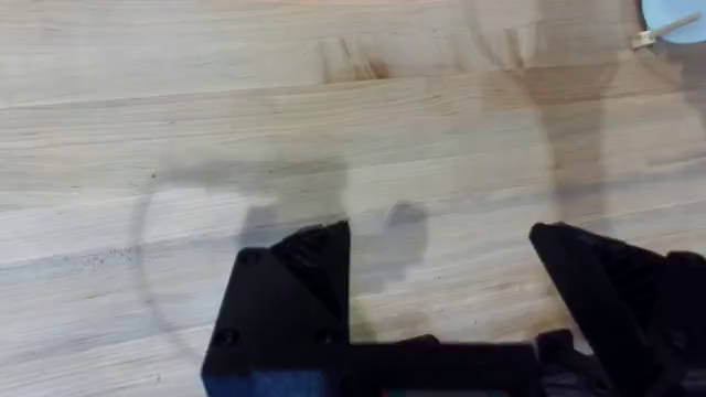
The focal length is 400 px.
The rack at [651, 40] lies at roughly 48.5 centimeters from the camera.
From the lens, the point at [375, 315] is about 44.0 centimeters away.
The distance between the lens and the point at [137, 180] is 38.4 centimeters.
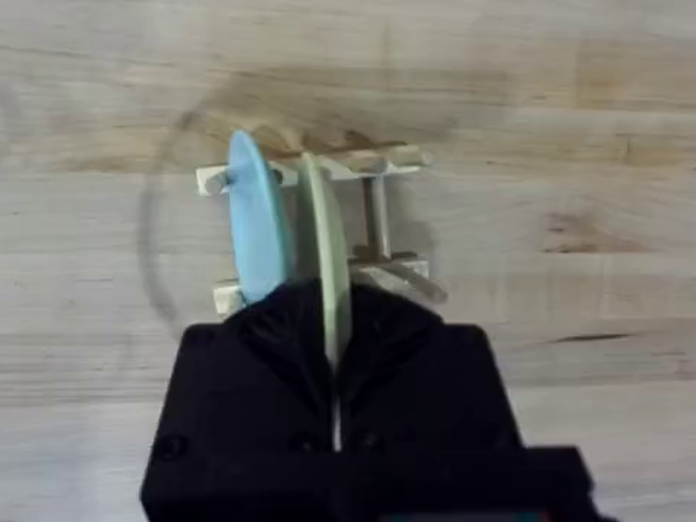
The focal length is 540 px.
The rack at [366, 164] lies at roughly 30.3 centimeters from the camera.
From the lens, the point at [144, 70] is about 28.6 centimeters away.
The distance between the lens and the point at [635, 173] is 34.9 centimeters.
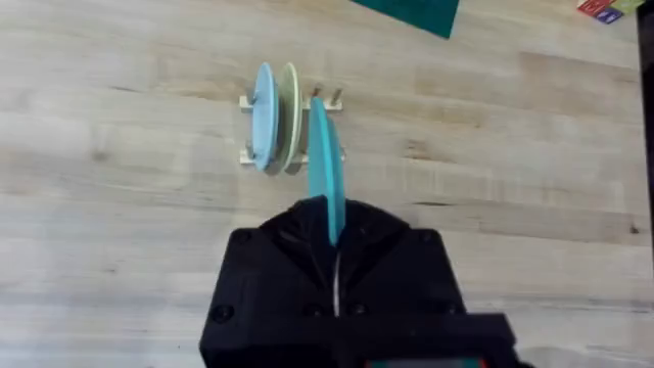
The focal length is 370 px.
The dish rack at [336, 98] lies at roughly 47.4 centimeters from the camera.
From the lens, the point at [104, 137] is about 43.1 centimeters away.
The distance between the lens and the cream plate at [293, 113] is 35.4 centimeters.
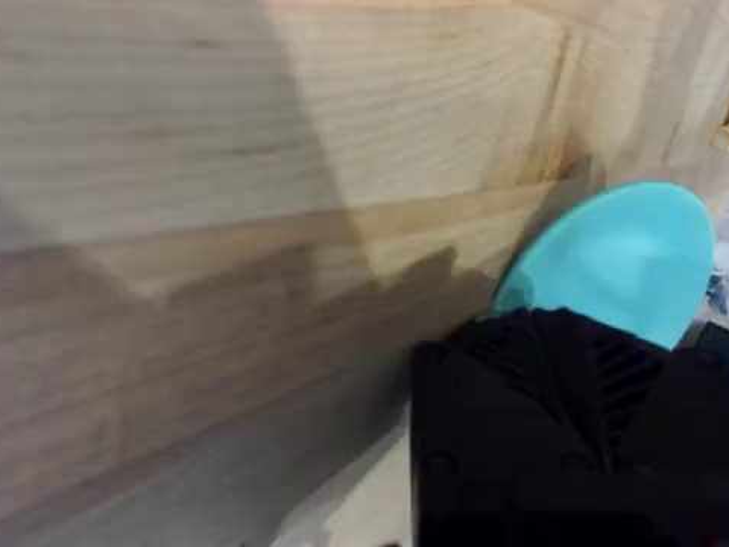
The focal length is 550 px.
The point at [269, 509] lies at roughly 13.5 centimeters from the camera.
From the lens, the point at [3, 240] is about 6.5 centimeters away.
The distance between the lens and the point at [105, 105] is 6.7 centimeters.
